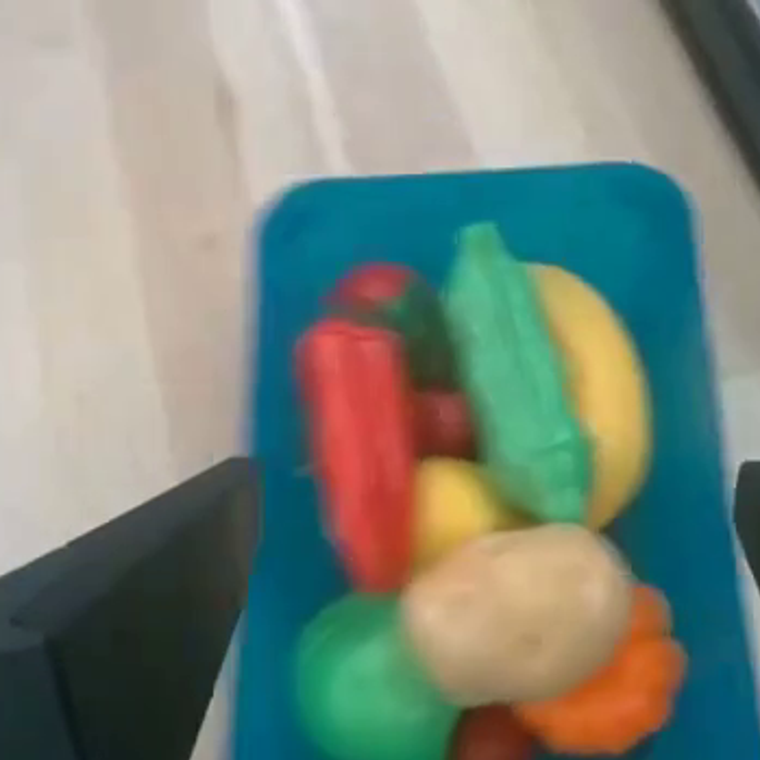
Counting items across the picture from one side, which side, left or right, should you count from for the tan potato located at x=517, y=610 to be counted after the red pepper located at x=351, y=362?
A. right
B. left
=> B
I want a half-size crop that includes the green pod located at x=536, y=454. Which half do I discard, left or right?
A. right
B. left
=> B
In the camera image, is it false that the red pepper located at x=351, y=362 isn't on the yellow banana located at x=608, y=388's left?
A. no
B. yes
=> B
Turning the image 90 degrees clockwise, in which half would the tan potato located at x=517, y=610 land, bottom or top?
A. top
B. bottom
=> B
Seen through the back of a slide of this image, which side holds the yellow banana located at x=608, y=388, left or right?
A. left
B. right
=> A
